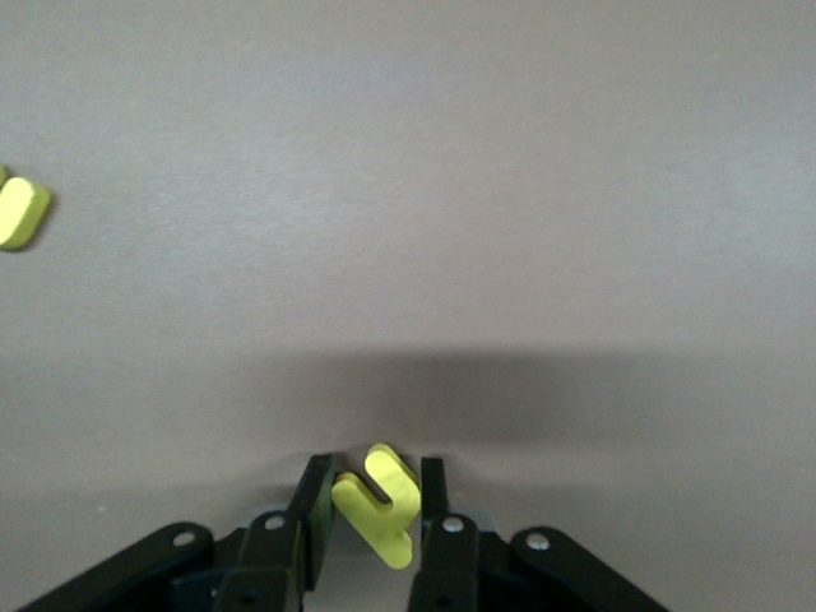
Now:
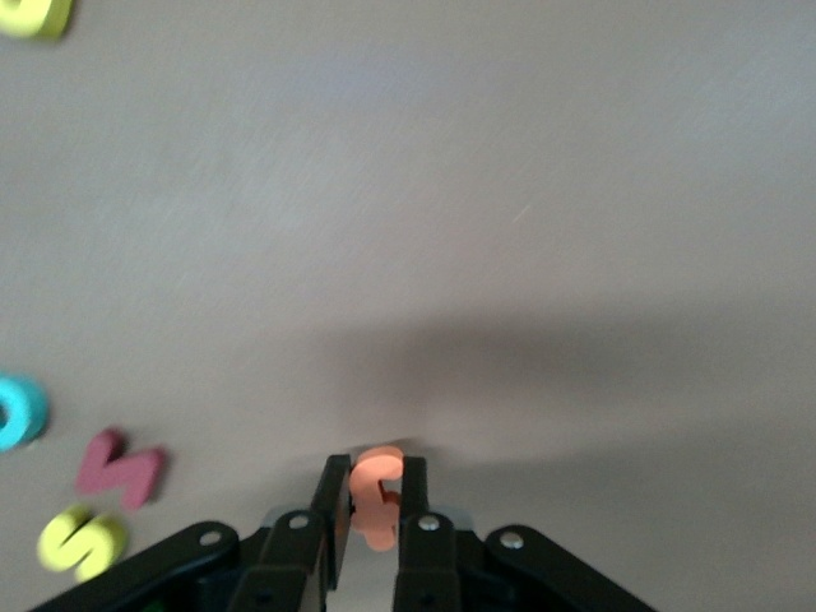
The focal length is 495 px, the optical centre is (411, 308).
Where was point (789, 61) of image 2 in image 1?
[722, 390]
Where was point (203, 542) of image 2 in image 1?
on the gripper
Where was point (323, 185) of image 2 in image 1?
[265, 435]
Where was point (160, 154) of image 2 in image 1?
[102, 376]
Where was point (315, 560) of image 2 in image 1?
on the gripper
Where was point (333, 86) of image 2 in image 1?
[293, 340]
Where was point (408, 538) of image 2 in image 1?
on the gripper
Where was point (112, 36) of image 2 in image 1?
[77, 252]
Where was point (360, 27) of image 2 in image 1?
[330, 289]
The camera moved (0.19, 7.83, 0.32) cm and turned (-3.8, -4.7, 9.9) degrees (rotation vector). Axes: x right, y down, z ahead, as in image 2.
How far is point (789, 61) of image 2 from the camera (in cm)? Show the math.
In image 1: (722, 390)
Lens distortion: small
Corrected for the turn = (722, 390) rotated by (3.8, 4.7, -9.9) degrees = (787, 300)
Disparity in y = 300 - 61 = 239 px
Pixels from centre = 300 - 308 = -8 px
Depth = (focal length × move down - pixels from centre × move ahead) / disparity = (495 × 7.83 - (-8) × 0.32) / 239 = (3875.85 - (-2.56)) / 239 = 3878.41 / 239 = 16.2 cm
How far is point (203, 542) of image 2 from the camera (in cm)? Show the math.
In image 1: it moves with the camera, so can't triangulate
Depth by eye ≈ 10.8 cm
